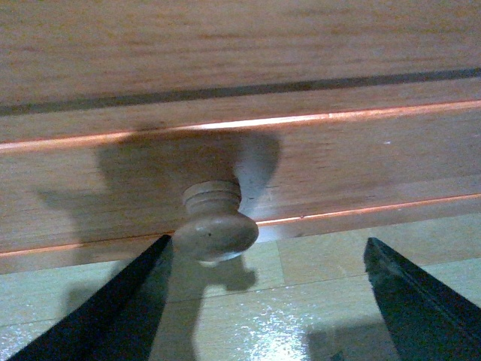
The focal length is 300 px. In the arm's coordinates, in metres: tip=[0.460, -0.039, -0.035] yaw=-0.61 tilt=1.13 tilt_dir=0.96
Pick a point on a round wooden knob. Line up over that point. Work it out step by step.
Round wooden knob: at (216, 226)
Where the gripper would land: (237, 351)
Offset right in the picture: about -0.016 m
Offset up in the picture: about -0.005 m (measured in the arm's xy plane; from this camera angle, the point appears above the landing spot)
Picture right, in the arm's axes = (cos(yaw), sin(yaw)) = (cos(-0.61), sin(-0.61)) = (0.820, -0.573)
Picture up, in the arm's axes = (-sin(yaw), cos(yaw)) = (0.573, 0.820)
Move = offset right * picture right + offset up * picture up = -0.016 * (0.820, -0.573) + (-0.005) * (0.573, 0.820) = (-0.016, 0.005) m
Target = tip + move = (0.460, -0.039) + (-0.016, 0.005) = (0.444, -0.034) m
Distance to move = sqrt((-0.016)^2 + 0.005^2) = 0.017 m
Lined up to begin with (within 0.02 m)? 0.017 < 0.02, so yes
